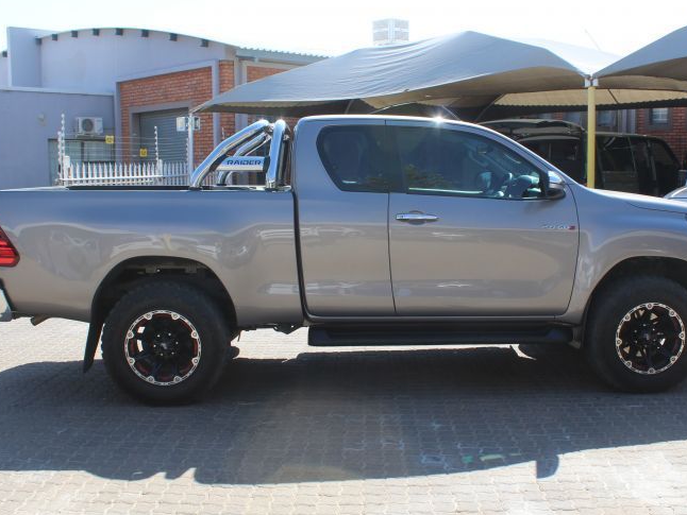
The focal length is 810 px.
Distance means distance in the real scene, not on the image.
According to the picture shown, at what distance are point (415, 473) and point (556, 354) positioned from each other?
3.12m

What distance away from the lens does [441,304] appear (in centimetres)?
563

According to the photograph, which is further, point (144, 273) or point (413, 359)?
point (413, 359)

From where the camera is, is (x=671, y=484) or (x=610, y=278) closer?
(x=671, y=484)

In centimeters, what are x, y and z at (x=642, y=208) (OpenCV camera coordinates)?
(214, -35, 570)

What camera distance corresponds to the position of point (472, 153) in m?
5.82

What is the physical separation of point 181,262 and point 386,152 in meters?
1.64

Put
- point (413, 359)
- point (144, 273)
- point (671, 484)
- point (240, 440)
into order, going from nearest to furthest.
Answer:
1. point (671, 484)
2. point (240, 440)
3. point (144, 273)
4. point (413, 359)

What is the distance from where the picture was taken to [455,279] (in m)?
5.60

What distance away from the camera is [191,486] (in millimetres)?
4308

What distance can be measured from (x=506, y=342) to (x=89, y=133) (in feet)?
61.5

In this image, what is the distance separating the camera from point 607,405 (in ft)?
18.3

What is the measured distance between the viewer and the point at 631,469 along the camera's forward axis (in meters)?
4.39

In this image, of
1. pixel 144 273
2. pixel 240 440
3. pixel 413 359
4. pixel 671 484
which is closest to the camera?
pixel 671 484

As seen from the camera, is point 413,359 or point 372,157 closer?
point 372,157

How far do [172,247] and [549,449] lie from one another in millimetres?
2750

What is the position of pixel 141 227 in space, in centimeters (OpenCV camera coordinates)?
(-135, -20, 548)

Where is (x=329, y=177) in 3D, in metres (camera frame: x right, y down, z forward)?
(-0.10, -0.55, 5.63)

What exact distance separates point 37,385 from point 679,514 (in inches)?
185

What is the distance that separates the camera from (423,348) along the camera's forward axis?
24.5 feet

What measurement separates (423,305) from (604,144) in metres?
10.4

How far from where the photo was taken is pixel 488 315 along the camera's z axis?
5.70 m

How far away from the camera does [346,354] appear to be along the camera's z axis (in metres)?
7.23
